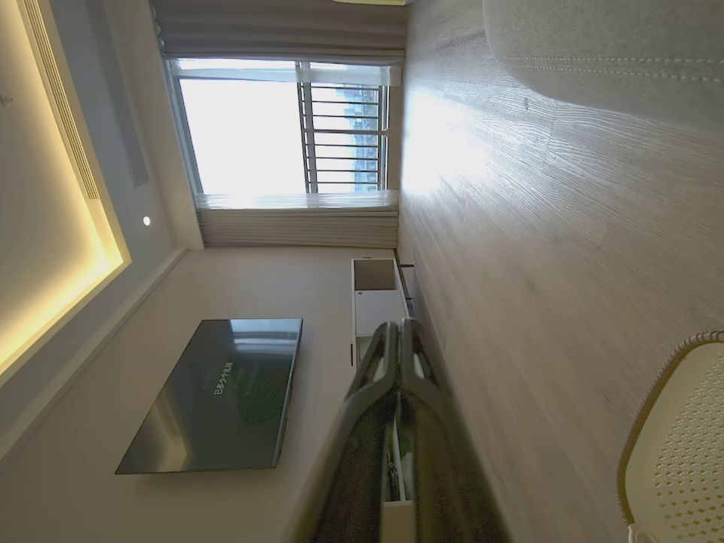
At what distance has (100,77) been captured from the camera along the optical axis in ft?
9.65

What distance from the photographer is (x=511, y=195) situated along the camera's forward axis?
1.12 meters

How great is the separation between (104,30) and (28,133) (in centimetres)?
105.4

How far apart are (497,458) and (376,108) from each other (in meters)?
3.16

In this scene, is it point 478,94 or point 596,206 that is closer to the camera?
point 596,206

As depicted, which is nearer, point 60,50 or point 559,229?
point 559,229

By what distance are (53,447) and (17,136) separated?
1892 millimetres

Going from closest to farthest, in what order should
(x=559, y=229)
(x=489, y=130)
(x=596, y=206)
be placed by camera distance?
1. (x=596, y=206)
2. (x=559, y=229)
3. (x=489, y=130)

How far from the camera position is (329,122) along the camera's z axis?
358.6 centimetres

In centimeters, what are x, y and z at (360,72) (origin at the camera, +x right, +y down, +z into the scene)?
(-0.7, -176.6, 333.1)

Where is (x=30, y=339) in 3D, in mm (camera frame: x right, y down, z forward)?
(-2032, 420, 2430)

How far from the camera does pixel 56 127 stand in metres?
2.71

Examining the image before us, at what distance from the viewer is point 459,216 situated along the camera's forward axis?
1.70 m

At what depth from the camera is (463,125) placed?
5.195 feet

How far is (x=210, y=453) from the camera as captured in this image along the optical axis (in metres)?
1.79

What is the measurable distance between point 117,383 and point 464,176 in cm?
236.2

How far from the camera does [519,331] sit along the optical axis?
1.09m

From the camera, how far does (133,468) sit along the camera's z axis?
177.1 cm

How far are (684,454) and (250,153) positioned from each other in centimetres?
382.8

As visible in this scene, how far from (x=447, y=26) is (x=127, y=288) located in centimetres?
305.5

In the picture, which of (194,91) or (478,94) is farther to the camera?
(194,91)

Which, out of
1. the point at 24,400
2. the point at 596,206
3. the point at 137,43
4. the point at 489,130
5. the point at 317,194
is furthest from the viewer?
the point at 317,194

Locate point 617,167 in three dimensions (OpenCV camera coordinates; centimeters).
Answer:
(47.0, -19.2, 64.8)
